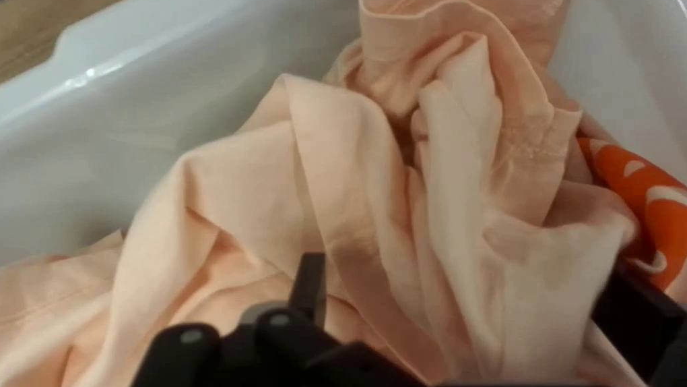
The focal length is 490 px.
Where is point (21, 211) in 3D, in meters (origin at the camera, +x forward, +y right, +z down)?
(0.179, -0.113, 0.006)

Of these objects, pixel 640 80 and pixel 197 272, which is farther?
pixel 197 272

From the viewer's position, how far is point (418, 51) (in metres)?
0.158

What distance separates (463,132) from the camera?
0.151 m

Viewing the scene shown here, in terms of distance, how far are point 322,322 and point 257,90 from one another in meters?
0.086

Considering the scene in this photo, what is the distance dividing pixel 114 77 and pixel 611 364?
166 millimetres

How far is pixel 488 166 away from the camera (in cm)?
15.8

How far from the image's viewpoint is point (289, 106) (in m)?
0.170

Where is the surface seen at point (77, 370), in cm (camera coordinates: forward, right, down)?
(17.4, -9.2, 6.1)

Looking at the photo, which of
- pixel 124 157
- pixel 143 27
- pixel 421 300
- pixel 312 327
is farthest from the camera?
pixel 124 157

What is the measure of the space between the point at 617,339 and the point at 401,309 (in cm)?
6.6

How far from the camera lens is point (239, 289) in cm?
19.0

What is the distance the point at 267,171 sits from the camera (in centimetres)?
17.3

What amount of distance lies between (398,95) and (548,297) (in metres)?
0.078

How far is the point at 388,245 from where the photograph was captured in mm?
161

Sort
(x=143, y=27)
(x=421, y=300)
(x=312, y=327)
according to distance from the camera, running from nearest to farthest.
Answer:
(x=312, y=327) → (x=143, y=27) → (x=421, y=300)

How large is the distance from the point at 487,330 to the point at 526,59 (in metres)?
0.086

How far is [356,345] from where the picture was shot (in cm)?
9.8

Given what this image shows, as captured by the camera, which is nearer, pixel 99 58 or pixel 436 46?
pixel 99 58

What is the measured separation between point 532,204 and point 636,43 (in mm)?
60

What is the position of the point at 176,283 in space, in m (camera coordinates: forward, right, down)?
(0.174, -0.058, 0.031)

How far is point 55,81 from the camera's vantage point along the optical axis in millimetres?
138

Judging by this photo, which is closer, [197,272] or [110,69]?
[110,69]
